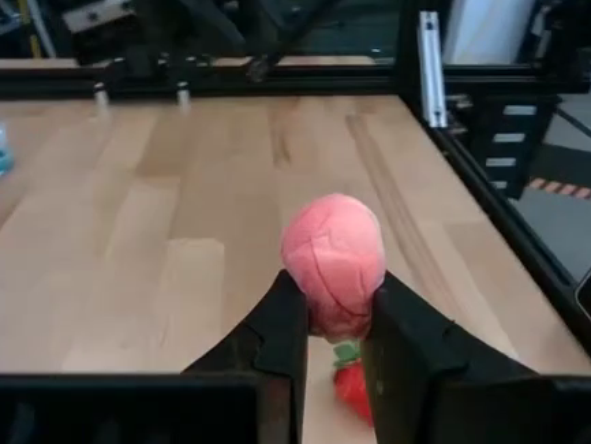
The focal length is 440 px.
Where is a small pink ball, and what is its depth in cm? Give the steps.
Location: (333, 242)
Opposite edges: (322, 197), (348, 338)
Size in the image = √((348 − 322)² + (338 − 197)²) = 143 px
Physical size ≈ 3.3 cm
Distance from the camera = focal length × physical size / size in the image = 440 × 3.3 / 143 = 10.2 cm
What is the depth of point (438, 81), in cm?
55.6
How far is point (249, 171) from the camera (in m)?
0.456
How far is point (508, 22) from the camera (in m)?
3.130
